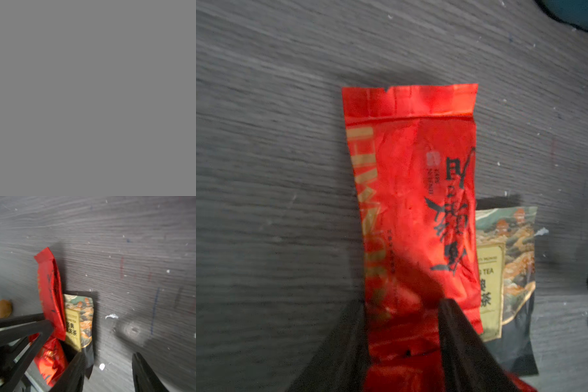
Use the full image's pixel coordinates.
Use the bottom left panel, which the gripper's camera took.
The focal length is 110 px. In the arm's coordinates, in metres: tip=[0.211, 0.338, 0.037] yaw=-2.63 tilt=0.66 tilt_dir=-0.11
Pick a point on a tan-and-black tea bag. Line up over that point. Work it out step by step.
Tan-and-black tea bag: at (81, 318)
Going straight down, the gripper lands at: (123, 345)
Gap right in the image ≈ -0.044 m
Gap up in the image ≈ 0.024 m
Image right, in the arm's axes = (cos(yaw), sin(yaw)) = (cos(-2.63), sin(-2.63)) = (-0.872, -0.490)
Image up, in the arm's axes = (-sin(yaw), cos(yaw)) = (0.490, -0.872)
Move = gap right × image right + gap up × image up = -0.044 × (-0.872, -0.490) + 0.024 × (0.490, -0.872) = (0.050, 0.001) m
New position = tip + move = (0.211, 0.338) + (0.050, 0.001) = (0.261, 0.339) m
Distance to move = √(0.050² + 0.001²) = 0.050 m
Lined up to begin with (within 0.02 m)? 0.050 ≥ 0.02, so no
